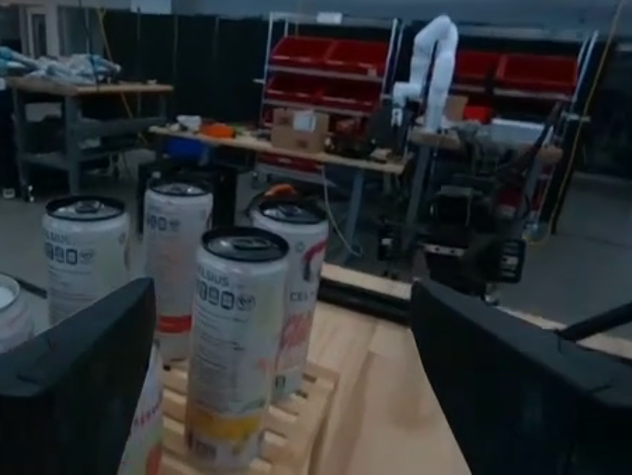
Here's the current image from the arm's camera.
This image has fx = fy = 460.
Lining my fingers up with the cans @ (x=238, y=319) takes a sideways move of 0.019 m left.
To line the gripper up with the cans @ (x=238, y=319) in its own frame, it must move 0.082 m down.
